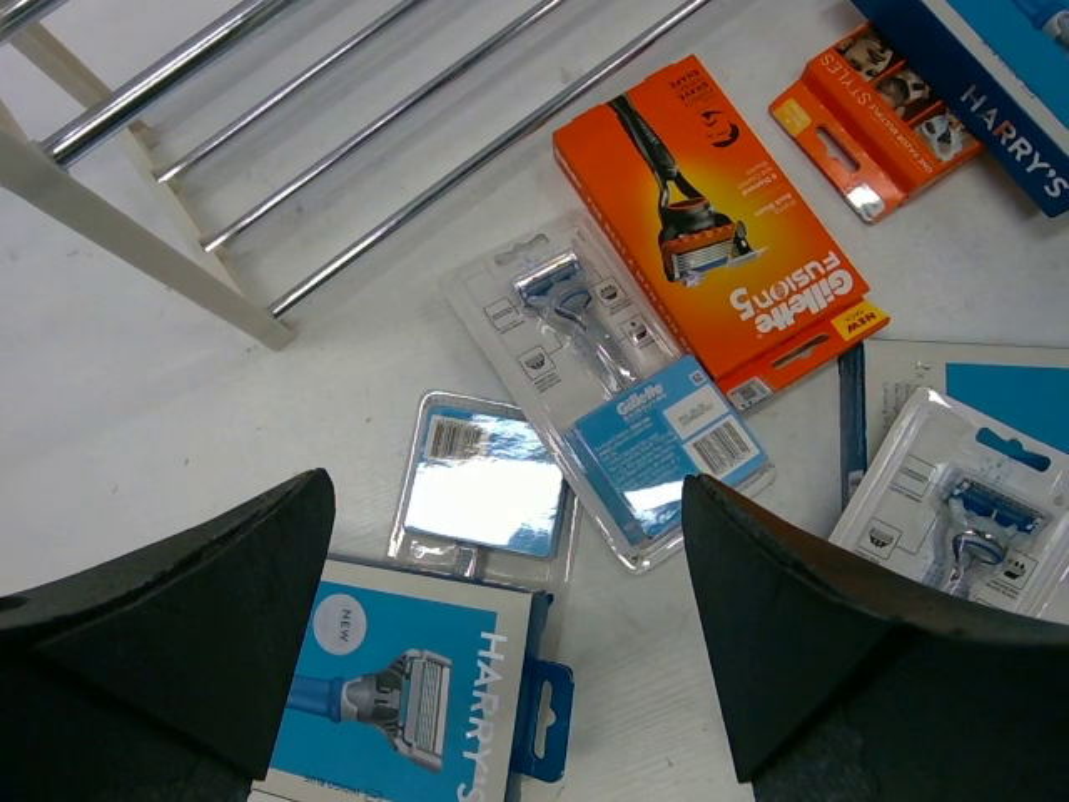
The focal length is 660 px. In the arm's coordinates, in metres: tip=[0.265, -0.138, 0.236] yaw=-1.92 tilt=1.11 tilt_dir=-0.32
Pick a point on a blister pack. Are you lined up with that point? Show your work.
Blister pack: pixel (628, 413)
Where the gripper would land, going straight down: (551, 526)
Gap right in the picture ≈ 0.040 m
Gap up in the picture ≈ 0.057 m
Picture right, in the arm's axes = (cos(yaw), sin(yaw)) = (cos(-1.92), sin(-1.92)) = (-0.342, -0.940)
Picture up, in the arm's axes = (-sin(yaw), cos(yaw)) = (0.940, -0.342)
Move = gap right · picture right + gap up · picture up = 0.040 · (-0.342, -0.940) + 0.057 · (0.940, -0.342) = (0.040, -0.057) m
New position = tip + move = (0.265, -0.138) + (0.040, -0.057) = (0.305, -0.195) m
Distance to move = √(0.040² + (-0.057)²) = 0.070 m
Lined up (within 0.02 m)? 0.070 ≥ 0.02, so no
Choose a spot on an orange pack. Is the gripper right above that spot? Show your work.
Orange pack: pixel (740, 268)
Where the gripper would land, going straight down: (551, 526)
Gap right in the picture ≈ 0.103 m
Gap up in the picture ≈ 0.141 m
Picture right, in the arm's axes = (cos(yaw), sin(yaw)) = (cos(-1.92), sin(-1.92)) = (-0.342, -0.940)
Picture up, in the arm's axes = (-sin(yaw), cos(yaw)) = (0.940, -0.342)
Move = gap right · picture right + gap up · picture up = 0.103 · (-0.342, -0.940) + 0.141 · (0.940, -0.342) = (0.097, -0.145) m
New position = tip + move = (0.265, -0.138) + (0.097, -0.145) = (0.362, -0.283) m
Distance to move = √(0.097² + (-0.145)²) = 0.174 m
Lined up (within 0.02 m)? 0.174 ≥ 0.02, so no
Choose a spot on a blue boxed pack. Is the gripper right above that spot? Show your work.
Blue boxed pack: pixel (993, 57)
Where the gripper would land, going straight down: (551, 526)
Gap right in the picture ≈ 0.229 m
Gap up in the picture ≈ 0.238 m
Picture right, in the arm's axes = (cos(yaw), sin(yaw)) = (cos(-1.92), sin(-1.92)) = (-0.342, -0.940)
Picture up, in the arm's axes = (-sin(yaw), cos(yaw)) = (0.940, -0.342)
Move = gap right · picture right + gap up · picture up = 0.229 · (-0.342, -0.940) + 0.238 · (0.940, -0.342) = (0.145, -0.297) m
New position = tip + move = (0.265, -0.138) + (0.145, -0.297) = (0.410, -0.435) m
Distance to move = √(0.145² + (-0.297)²) = 0.331 m
Lined up (within 0.02 m)? 0.331 ≥ 0.02, so no
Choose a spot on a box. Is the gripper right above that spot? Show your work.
Box: pixel (1019, 385)
Where the gripper would land, going straight down: (551, 526)
Gap right in the picture ≈ 0.237 m
Gap up in the picture ≈ 0.071 m
Picture right, in the arm's axes = (cos(yaw), sin(yaw)) = (cos(-1.92), sin(-1.92)) = (-0.342, -0.940)
Picture up, in the arm's axes = (-sin(yaw), cos(yaw)) = (0.940, -0.342)
Move = gap right · picture right + gap up · picture up = 0.237 · (-0.342, -0.940) + 0.071 · (0.940, -0.342) = (-0.014, -0.247) m
New position = tip + move = (0.265, -0.138) + (-0.014, -0.247) = (0.251, -0.385) m
Distance to move = √((-0.014)² + (-0.247)²) = 0.247 m
Lined up (within 0.02 m)? 0.247 ≥ 0.02, so no
